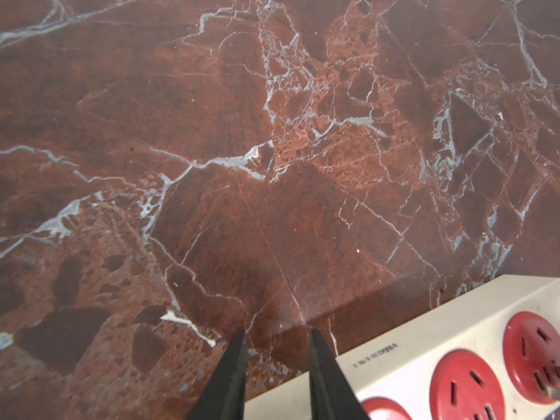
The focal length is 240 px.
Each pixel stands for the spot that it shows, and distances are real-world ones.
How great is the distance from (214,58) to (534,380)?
0.222 meters

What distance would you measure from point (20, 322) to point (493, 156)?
287 millimetres

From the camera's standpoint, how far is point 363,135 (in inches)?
6.00

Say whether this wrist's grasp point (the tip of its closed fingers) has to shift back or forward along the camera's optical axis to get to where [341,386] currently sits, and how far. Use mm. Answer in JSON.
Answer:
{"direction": "back", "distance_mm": 28}

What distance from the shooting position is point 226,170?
0.414 ft

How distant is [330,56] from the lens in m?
0.159

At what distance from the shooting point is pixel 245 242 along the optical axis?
0.121 metres

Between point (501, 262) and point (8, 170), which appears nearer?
point (8, 170)

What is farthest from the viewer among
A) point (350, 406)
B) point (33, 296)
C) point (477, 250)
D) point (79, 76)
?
point (477, 250)

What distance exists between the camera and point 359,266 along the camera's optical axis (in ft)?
0.438

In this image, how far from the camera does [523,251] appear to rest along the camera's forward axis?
0.165 m

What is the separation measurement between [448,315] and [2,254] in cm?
20.9

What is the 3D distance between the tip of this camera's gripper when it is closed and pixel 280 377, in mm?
29

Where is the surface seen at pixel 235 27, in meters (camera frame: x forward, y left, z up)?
(0.146, 0.028, 0.107)

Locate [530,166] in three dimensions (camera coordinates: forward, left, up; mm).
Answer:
(184, -192, 31)

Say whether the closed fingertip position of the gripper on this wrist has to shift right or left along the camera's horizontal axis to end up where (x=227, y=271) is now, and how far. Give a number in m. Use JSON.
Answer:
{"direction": "left", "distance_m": 0.024}

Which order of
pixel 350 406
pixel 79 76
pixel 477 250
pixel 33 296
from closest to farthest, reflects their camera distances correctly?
pixel 350 406 < pixel 33 296 < pixel 79 76 < pixel 477 250

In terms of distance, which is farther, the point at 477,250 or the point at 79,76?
the point at 477,250

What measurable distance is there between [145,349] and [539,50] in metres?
0.372

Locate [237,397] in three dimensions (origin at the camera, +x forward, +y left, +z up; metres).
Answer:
(0.075, 0.014, -0.056)

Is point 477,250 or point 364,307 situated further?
point 477,250

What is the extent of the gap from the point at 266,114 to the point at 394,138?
8.7 cm

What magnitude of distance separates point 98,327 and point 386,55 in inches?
9.00

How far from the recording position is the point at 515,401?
4.20 inches

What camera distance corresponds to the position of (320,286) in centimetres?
12.6

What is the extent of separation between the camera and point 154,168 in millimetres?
118

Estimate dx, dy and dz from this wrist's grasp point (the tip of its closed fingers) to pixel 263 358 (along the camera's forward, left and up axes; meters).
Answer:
(0.016, 0.006, -0.016)
